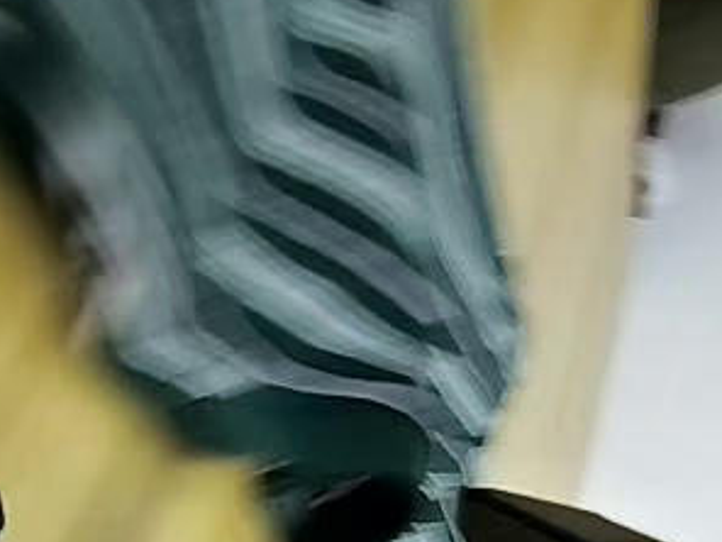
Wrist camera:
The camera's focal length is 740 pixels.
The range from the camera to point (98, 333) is 15.2 centimeters.
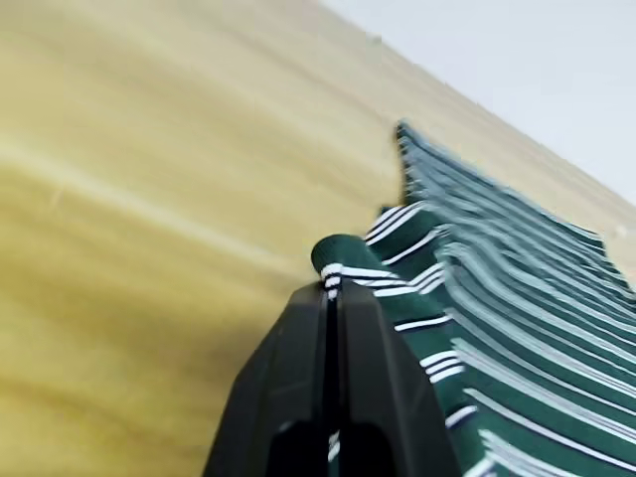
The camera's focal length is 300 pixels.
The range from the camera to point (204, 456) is 8.3 centimeters.
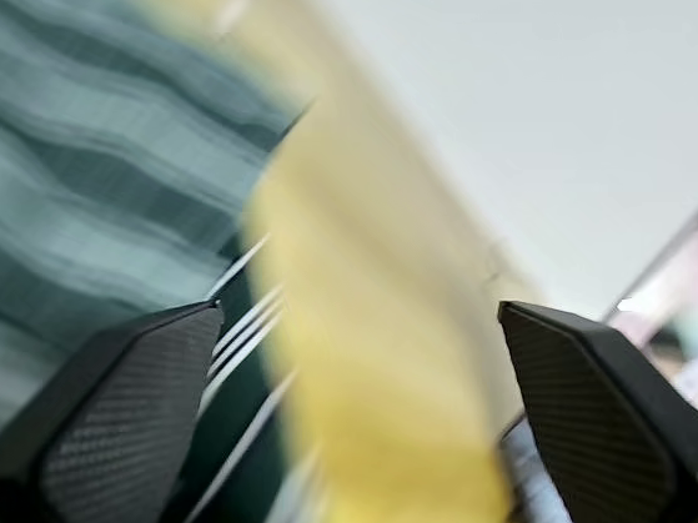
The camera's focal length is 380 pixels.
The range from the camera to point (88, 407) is 5.6 centimeters.
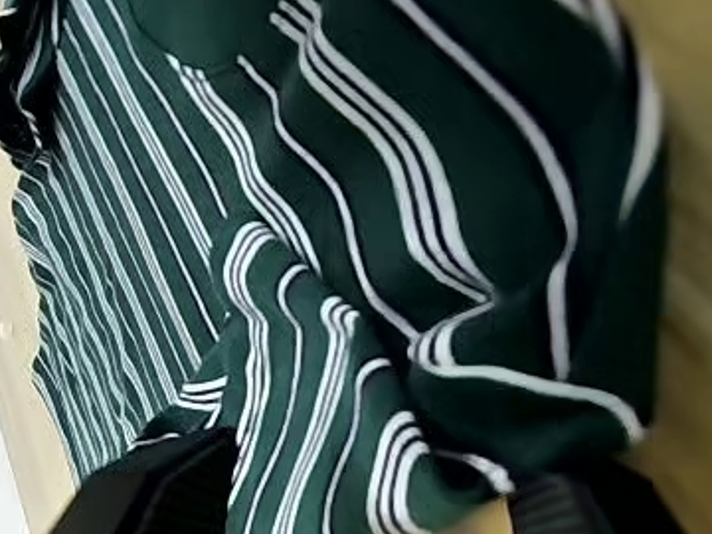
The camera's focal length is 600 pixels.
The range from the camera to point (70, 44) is 26.9 centimeters.
